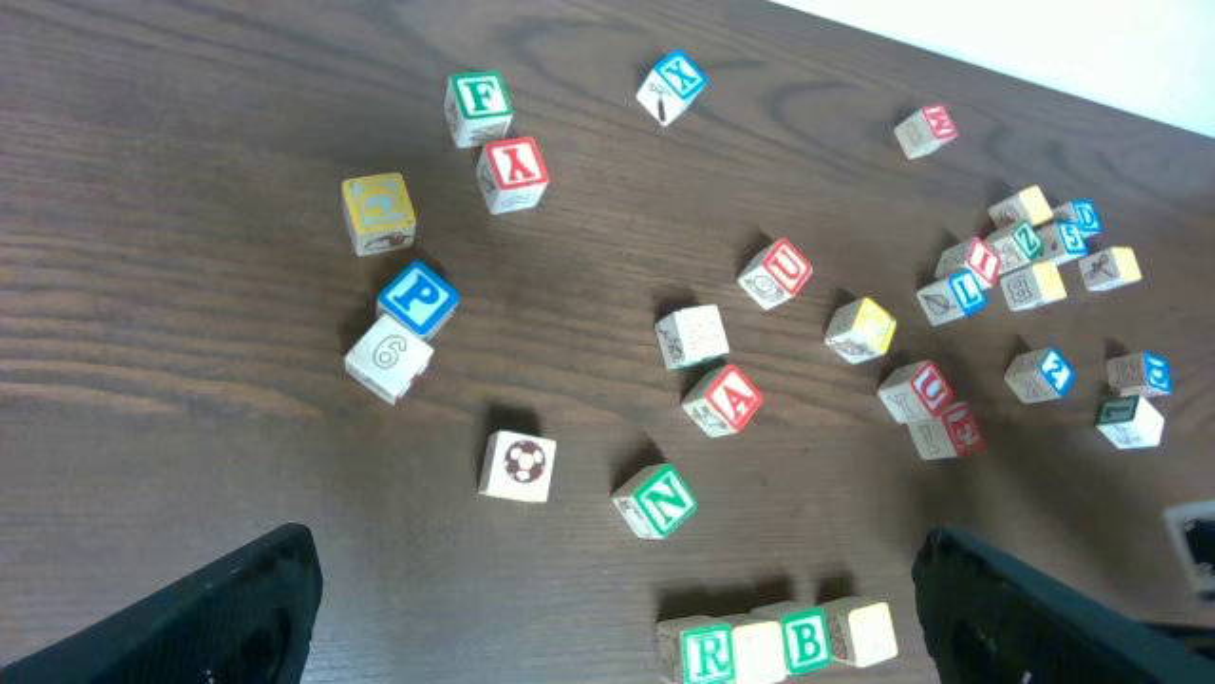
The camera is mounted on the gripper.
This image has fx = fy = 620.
To drag the yellow block at (x=376, y=202) toward the middle of the image, which side of it do you hold, right or left? Answer in JSON.
=> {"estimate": "right"}
If this photo were flipped top to bottom, which half would the yellow block at (x=376, y=202) appear in, left or right? Answer in JSON.
=> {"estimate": "left"}
